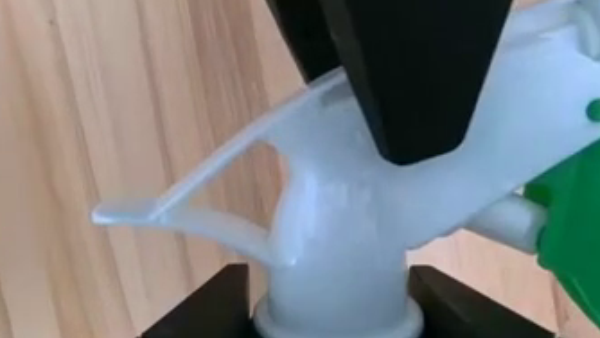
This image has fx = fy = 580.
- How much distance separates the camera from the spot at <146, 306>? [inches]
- About 10.6 in.
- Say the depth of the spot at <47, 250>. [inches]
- 10.6 in from the camera.
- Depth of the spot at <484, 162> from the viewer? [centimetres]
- That's 8.7 cm.
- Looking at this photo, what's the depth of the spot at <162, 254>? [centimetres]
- The spot at <162, 254> sits about 26.9 cm away.
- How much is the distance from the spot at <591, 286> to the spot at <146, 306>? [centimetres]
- It's about 21.4 cm.
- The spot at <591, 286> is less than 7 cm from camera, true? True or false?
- false
